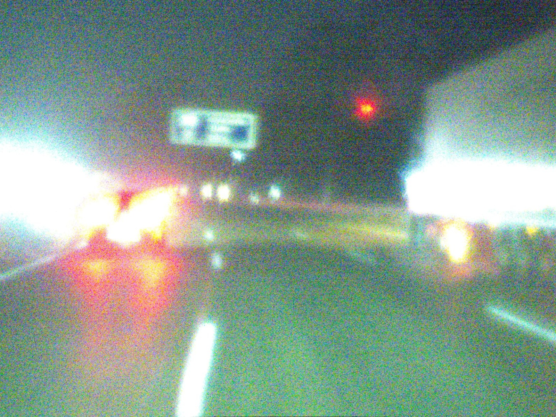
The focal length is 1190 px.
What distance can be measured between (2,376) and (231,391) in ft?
6.90

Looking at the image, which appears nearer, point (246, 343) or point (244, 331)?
point (246, 343)

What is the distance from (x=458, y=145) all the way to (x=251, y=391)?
16.7m

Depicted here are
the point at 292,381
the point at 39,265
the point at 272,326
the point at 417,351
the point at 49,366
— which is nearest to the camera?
the point at 292,381

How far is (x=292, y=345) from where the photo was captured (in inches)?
474

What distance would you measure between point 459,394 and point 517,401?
2.00 ft

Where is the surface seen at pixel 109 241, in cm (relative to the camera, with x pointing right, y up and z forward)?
(-393, -77, 2786)

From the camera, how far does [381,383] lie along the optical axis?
9.59m

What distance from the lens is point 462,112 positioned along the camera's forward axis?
25.0 metres

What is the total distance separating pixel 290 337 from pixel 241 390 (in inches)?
133

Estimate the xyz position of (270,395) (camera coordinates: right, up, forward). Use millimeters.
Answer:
(-58, -1417, 9074)

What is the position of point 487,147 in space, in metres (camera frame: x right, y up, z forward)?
(3.96, 1.14, 22.49)

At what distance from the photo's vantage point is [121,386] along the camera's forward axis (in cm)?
958

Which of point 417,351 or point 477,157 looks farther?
point 477,157

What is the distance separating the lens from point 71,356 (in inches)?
443

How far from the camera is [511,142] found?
814 inches

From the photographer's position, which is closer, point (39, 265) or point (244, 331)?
point (244, 331)

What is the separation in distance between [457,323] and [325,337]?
1955 mm

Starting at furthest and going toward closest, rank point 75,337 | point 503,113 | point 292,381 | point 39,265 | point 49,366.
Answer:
point 39,265 > point 503,113 > point 75,337 > point 49,366 > point 292,381

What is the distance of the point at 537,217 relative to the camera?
1880cm

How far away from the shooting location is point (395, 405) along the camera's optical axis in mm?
8695

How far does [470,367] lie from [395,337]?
2.56 metres

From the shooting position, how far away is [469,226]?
2464 centimetres
